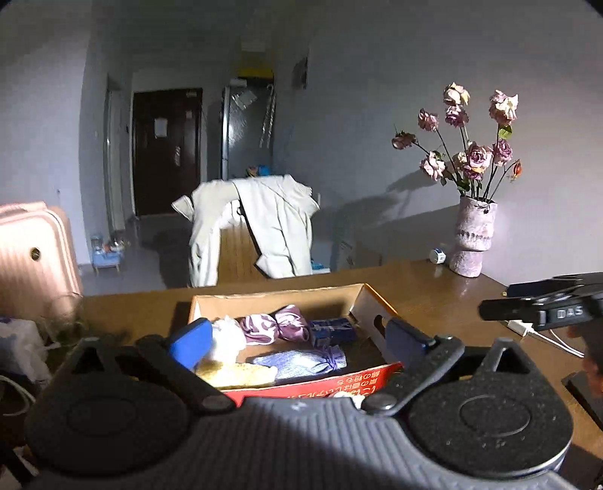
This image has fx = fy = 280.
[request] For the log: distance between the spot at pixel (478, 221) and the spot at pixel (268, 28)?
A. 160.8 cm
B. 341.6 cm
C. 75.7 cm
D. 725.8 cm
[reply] B
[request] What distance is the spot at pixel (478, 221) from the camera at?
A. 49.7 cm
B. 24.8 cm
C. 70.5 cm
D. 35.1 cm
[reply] C
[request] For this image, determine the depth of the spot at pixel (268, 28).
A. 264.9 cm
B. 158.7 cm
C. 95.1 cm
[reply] A
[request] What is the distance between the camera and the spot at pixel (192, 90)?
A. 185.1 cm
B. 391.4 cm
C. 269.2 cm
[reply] B
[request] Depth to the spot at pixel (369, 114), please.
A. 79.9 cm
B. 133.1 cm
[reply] B
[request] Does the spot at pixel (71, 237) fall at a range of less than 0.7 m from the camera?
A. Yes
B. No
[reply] A
